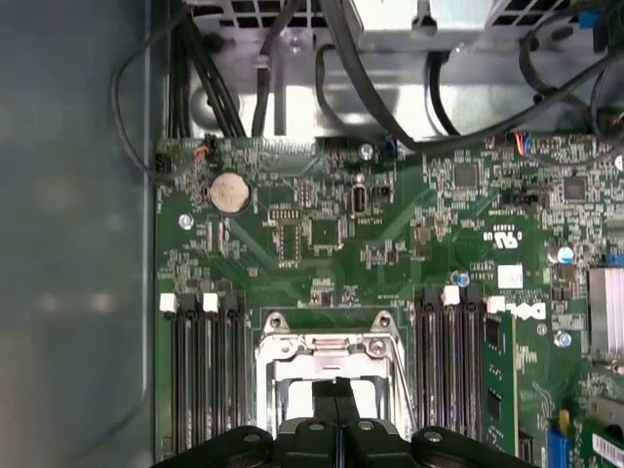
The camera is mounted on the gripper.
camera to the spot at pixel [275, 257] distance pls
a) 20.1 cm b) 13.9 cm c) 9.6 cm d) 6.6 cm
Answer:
a
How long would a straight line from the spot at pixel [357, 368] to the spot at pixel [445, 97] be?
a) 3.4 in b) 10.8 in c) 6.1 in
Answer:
c
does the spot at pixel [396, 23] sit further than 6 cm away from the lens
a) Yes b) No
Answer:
a
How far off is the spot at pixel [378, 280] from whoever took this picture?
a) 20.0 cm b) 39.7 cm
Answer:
a
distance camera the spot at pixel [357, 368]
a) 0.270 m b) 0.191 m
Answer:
b
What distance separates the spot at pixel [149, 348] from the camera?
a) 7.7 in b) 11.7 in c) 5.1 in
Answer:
a
